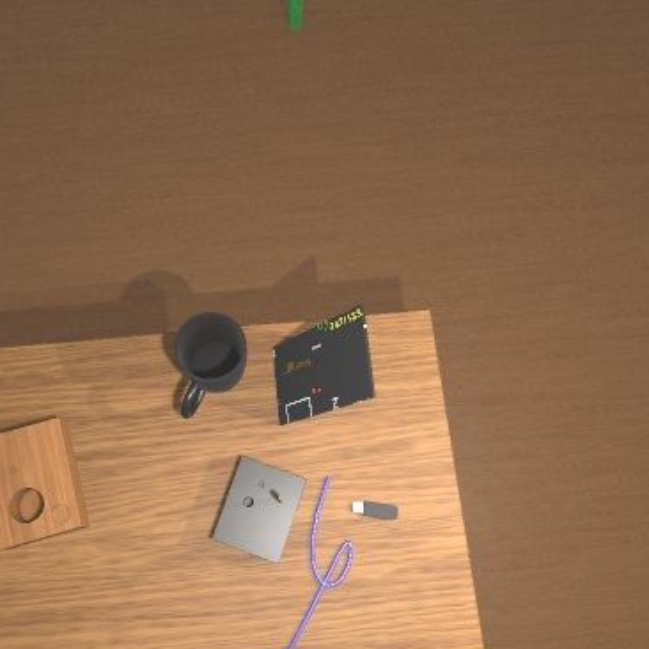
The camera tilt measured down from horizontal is 71 degrees.
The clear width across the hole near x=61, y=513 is 2.2 cm.
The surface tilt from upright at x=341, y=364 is 34 degrees.
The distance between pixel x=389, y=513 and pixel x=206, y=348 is 29.3 cm.
